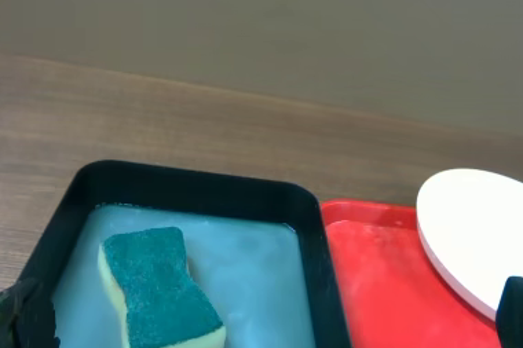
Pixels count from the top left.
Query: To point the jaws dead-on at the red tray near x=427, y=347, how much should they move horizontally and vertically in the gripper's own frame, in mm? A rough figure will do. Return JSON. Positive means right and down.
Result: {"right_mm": 105, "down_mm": 188}
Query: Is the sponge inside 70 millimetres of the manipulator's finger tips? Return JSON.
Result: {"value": false}
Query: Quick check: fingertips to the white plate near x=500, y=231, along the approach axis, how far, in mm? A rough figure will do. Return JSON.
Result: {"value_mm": 276}
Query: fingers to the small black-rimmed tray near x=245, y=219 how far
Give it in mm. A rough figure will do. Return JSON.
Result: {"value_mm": 287}
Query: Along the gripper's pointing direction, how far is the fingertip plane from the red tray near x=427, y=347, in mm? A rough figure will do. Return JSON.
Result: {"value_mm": 142}
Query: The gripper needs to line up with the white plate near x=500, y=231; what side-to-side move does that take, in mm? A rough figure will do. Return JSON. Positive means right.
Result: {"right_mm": 216}
